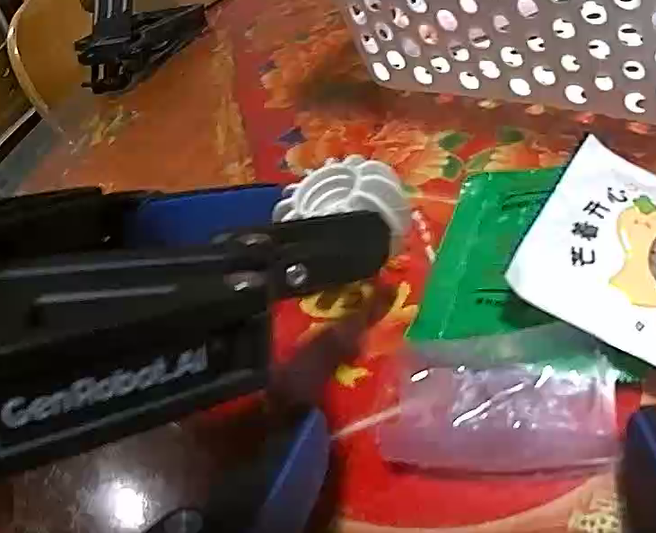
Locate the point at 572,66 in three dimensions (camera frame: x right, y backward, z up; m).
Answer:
(0.083, -0.172, 0.072)

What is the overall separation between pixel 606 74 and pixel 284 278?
13.0 centimetres

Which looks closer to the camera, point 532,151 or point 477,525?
point 477,525

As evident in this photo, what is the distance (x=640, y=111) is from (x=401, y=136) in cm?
10.4

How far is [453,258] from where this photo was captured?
16.5 centimetres

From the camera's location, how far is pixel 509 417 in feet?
0.39

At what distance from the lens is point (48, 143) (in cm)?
43.7

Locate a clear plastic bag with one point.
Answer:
(500,414)

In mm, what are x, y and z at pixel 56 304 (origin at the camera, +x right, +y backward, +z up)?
(-44, -80, -6)

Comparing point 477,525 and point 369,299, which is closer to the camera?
point 477,525

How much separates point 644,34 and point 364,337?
131 mm

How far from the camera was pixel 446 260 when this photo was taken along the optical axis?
166 mm

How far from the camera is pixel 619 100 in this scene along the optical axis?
16.9cm

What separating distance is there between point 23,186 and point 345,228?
0.36 meters

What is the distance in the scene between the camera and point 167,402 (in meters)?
0.08

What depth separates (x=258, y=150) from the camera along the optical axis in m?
0.28

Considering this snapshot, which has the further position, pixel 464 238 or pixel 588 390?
pixel 464 238

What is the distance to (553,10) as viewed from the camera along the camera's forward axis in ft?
0.51
